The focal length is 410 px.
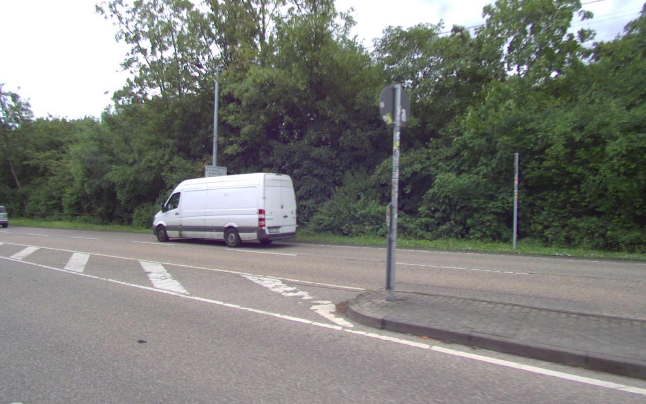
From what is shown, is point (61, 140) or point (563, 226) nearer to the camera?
point (563, 226)

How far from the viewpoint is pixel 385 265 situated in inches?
381

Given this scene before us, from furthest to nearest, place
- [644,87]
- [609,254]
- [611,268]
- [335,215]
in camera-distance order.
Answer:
[335,215]
[644,87]
[609,254]
[611,268]

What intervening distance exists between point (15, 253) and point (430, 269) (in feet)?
44.3

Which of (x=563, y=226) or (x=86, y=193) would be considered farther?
(x=86, y=193)

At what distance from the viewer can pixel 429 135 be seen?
1730 centimetres

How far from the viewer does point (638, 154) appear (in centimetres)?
1093

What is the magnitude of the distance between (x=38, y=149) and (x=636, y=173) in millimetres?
46640

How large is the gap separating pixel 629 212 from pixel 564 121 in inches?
115

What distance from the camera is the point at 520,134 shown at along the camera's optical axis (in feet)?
43.1

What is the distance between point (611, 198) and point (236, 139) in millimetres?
15322

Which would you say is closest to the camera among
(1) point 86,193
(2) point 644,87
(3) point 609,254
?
(3) point 609,254

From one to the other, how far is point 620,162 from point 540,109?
3.31 meters

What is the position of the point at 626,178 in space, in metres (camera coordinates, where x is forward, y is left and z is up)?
(11.26, -7.95, 0.60)

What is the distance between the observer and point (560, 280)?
25.0 feet

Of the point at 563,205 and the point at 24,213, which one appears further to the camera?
the point at 24,213

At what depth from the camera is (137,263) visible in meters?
10.6

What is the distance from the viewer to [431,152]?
1591cm

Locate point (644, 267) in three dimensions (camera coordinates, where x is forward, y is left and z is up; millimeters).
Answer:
(9481, -7072, -1395)

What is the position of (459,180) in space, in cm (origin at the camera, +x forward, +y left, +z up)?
(1376, -448, 69)

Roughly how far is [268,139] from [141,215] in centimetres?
970

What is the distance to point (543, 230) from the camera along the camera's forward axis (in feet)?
43.6

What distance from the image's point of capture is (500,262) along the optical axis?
394 inches
